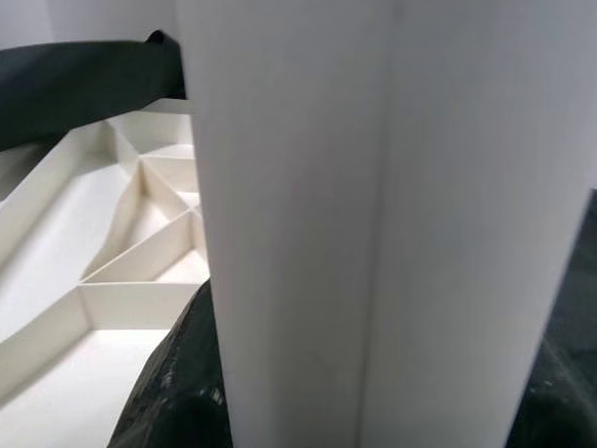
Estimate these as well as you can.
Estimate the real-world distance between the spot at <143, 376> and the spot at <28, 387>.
Roughly 24.4 centimeters

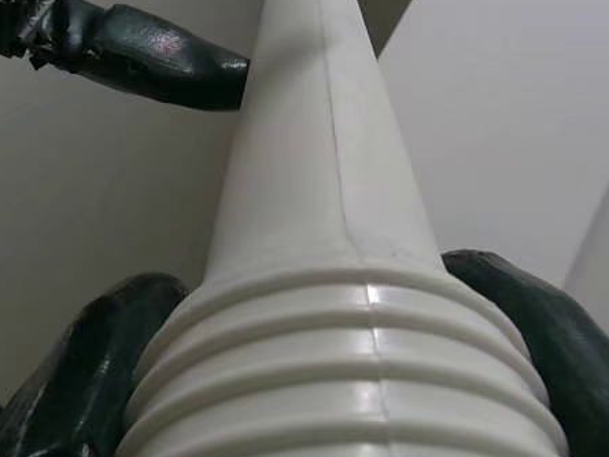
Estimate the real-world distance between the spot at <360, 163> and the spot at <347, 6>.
Roughly 5.9 centimeters

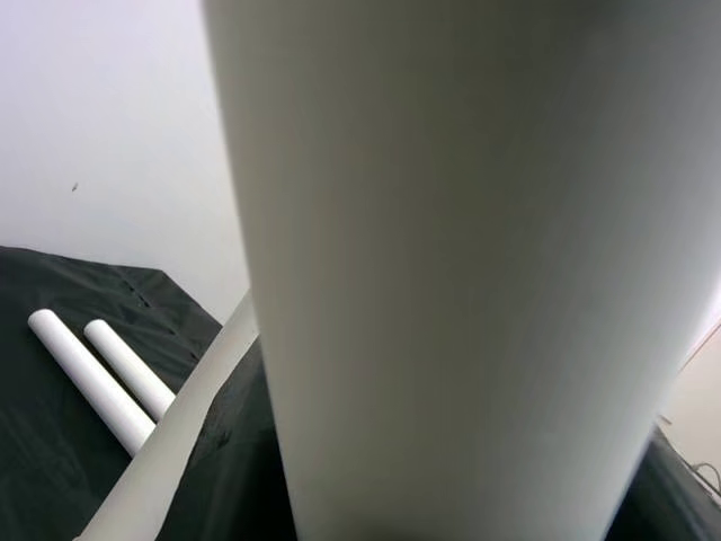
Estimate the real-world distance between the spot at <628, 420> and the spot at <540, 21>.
Roughly 5.0 centimeters

